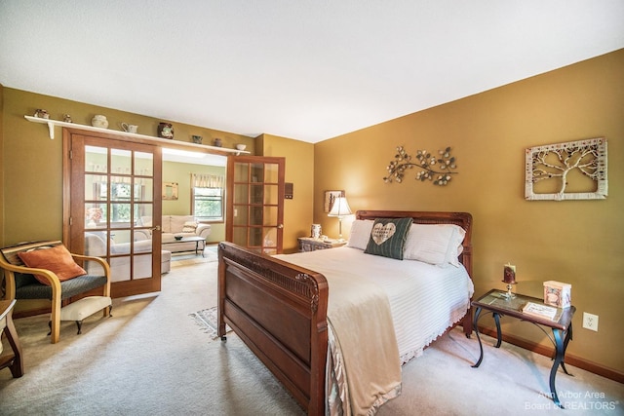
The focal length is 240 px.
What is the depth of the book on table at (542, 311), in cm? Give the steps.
Endpoints: (524, 306), (556, 314)
Actual size: about 24.0 cm
Size in pixels = sqrt((556 - 524)^2 + (314 - 306)^2) = 33 px
Distance from the camera = focal length * actual size / size in pixels = 240 * 24.0 / 33 = 174.5 cm
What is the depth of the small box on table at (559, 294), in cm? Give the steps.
Endpoints: (543, 294), (571, 294)
Actual size: about 21.2 cm
Size in pixels = 571 - 543 = 28 px
Distance from the camera = focal length * actual size / size in pixels = 240 * 21.2 / 28 = 181.7 cm
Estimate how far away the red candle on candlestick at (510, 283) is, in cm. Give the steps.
Endpoints: (510, 263), (508, 298)
Actual size: about 29.2 cm
Size in pixels = sqrt((510 - 508)^2 + (298 - 263)^2) = 35 px
Distance from the camera = focal length * actual size / size in pixels = 240 * 29.2 / 35 = 200.2 cm
